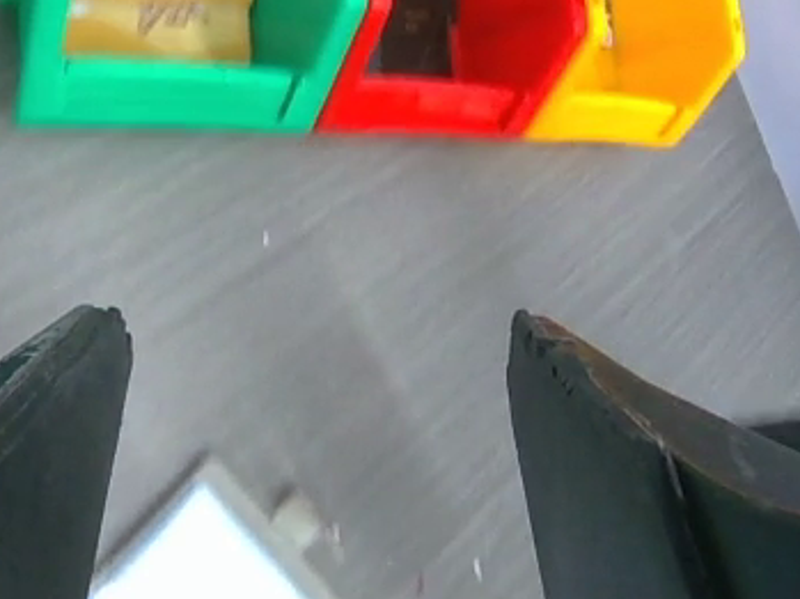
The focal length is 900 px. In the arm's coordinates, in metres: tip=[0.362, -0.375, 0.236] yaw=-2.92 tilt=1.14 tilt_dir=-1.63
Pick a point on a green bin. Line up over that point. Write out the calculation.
Green bin: pixel (150, 95)
Spot straight below the gripper: (9, 362)
Error right in the picture ≈ 0.034 m
Error up in the picture ≈ 0.096 m
Picture right, in the arm's axes = (cos(yaw), sin(yaw)) = (cos(-2.92), sin(-2.92)) = (-0.976, -0.220)
Picture up, in the arm's axes = (-sin(yaw), cos(yaw)) = (0.220, -0.976)
Move = error right * picture right + error up * picture up = 0.034 * (-0.976, -0.220) + 0.096 * (0.220, -0.976) = (-0.012, -0.101) m
Target = tip + move = (0.362, -0.375) + (-0.012, -0.101) = (0.350, -0.476) m
Length of the move = sqrt((-0.012)^2 + (-0.101)^2) = 0.102 m
Lined up before the move (within 0.02 m)? 0.102 >= 0.02, so no
